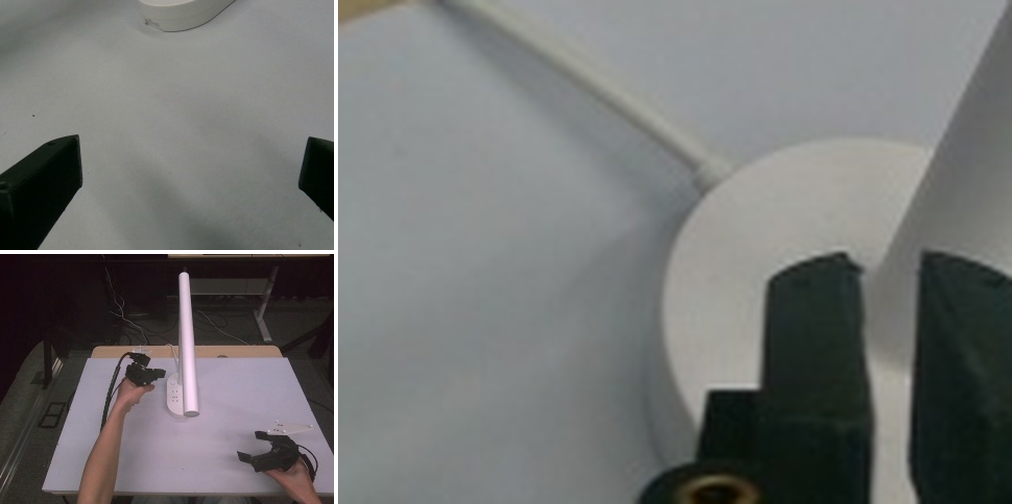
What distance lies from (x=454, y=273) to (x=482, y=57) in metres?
0.067

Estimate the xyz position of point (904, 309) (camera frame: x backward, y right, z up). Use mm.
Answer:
(-177, 42, -10)

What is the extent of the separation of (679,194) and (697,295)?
0.058 metres

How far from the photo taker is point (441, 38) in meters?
0.268

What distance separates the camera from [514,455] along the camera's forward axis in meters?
0.203

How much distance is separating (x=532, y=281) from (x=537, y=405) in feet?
0.101

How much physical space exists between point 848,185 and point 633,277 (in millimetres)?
54

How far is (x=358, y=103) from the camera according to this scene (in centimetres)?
25.1

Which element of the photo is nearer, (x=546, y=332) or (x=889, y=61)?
(x=546, y=332)

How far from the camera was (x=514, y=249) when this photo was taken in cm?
23.2

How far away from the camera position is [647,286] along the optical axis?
230 millimetres

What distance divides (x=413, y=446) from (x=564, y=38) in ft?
0.399

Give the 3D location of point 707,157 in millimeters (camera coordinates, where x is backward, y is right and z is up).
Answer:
(-231, 8, 22)

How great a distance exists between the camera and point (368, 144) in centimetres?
24.4

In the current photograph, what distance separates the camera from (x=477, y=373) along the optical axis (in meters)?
0.213

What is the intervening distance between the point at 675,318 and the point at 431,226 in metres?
0.072

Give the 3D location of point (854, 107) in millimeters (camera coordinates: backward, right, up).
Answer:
(-273, 50, 40)

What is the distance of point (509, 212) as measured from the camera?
0.238 meters

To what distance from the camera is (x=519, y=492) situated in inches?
7.81
